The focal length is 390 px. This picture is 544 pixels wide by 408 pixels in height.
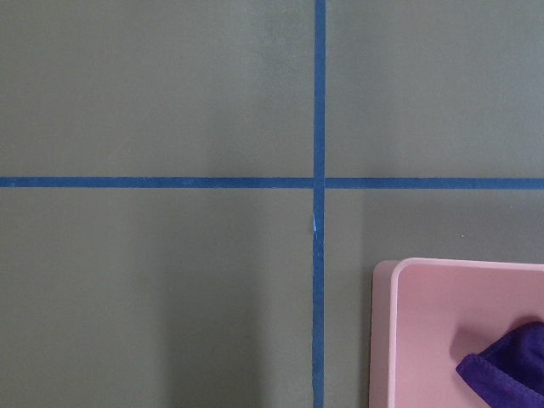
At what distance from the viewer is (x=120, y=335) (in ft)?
1.181

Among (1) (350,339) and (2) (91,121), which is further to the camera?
(2) (91,121)

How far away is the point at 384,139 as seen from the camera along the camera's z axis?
1.178 ft

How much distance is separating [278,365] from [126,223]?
190 millimetres

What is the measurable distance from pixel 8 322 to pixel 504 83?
20.00 inches

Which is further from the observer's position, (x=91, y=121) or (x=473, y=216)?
(x=91, y=121)

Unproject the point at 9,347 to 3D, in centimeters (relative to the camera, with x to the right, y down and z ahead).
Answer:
(-24.5, 13.5, 36.4)

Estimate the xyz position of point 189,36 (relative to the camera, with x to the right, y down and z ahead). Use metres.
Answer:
(-0.080, -0.158, 0.374)

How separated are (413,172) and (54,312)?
0.354 metres

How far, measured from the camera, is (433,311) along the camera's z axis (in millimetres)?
344

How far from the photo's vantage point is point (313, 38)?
1.207 feet

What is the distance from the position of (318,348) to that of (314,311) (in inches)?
1.27

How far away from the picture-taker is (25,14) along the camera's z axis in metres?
0.384

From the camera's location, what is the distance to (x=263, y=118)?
0.366m

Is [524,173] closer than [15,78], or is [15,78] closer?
[524,173]

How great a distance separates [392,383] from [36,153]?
365 millimetres

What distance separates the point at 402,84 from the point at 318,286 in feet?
0.658

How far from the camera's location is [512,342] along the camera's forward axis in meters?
0.328

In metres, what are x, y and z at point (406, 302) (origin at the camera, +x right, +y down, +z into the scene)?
(0.118, 0.087, 0.346)

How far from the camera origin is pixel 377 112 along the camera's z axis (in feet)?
1.184

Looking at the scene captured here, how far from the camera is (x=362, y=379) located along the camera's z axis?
347 mm
